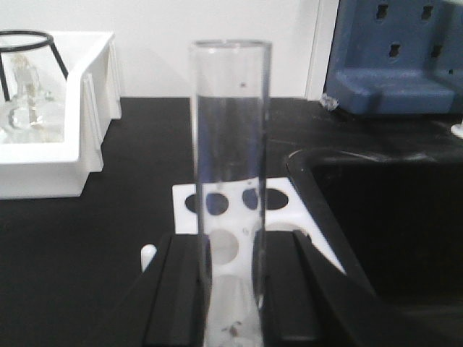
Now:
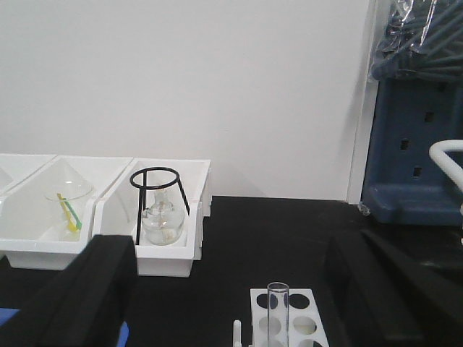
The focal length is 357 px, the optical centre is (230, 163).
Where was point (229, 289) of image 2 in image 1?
[147, 208]
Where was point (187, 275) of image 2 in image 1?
[78, 193]
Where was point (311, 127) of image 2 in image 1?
out of view
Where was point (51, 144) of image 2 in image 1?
out of view
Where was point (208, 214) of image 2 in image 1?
[117, 116]
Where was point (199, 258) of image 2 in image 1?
[98, 169]
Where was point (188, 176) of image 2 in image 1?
[80, 58]
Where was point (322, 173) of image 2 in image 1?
[274, 60]
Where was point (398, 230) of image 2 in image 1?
[374, 123]
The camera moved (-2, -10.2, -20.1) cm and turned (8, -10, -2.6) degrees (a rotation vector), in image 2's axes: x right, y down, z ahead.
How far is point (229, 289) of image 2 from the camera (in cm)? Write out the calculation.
Match in image 1: (147, 208)
Lens distortion: small
Without the rotation = (147, 208) rotated by (-8, 10, 2.6) degrees = (206, 256)
Shift in y = 256 - 289 = -33 px
Pixels from centre = 256 - 163 = 93 px
Depth = (focal length × move down - pixels from centre × move ahead) / shift = (357 × (-10.2) - 93 × (-20.1)) / (-33) = (-3641.4 - (-1869.3)) / (-33) = -1772.1 / (-33) = 53.7 cm
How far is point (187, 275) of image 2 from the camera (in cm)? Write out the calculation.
Match in image 1: (78, 193)
Lens distortion: small
Without the rotation = (78, 193) rotated by (-8, 10, 2.6) degrees = (143, 236)
Shift in x = 143 - 187 = -44 px
Pixels from centre = 143 - 230 = -87 px
Depth = (focal length × move right - pixels from centre × move ahead) / shift = (357 × (-2) - (-87) × (-20.1)) / (-44) = (-714 - 1748.7) / (-44) = -2462.7 / (-44) = 56.0 cm
